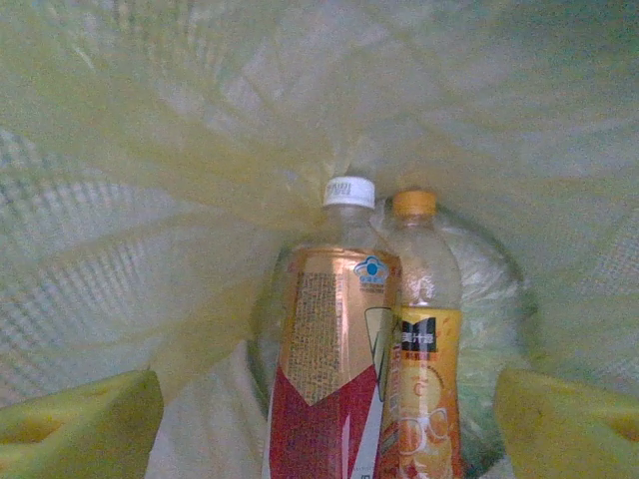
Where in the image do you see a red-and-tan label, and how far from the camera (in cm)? (324, 370), 18.5 cm
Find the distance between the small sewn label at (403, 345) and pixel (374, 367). no small sewn label in view
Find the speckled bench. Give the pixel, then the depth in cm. can't see any speckled bench
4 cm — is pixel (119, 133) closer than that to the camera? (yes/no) no
